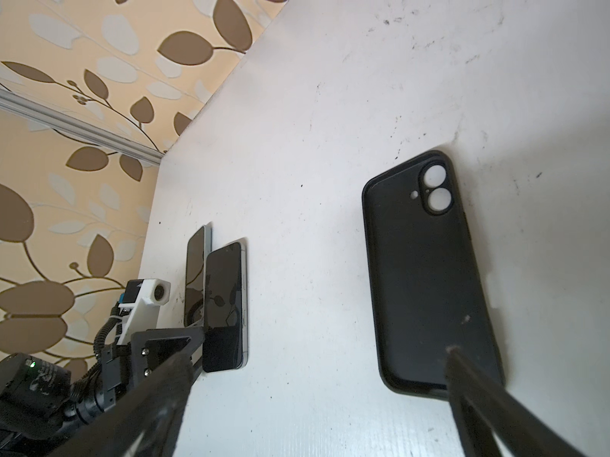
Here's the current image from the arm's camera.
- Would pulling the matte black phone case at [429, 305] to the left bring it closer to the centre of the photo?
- Yes
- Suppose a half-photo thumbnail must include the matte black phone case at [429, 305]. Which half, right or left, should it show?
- Right
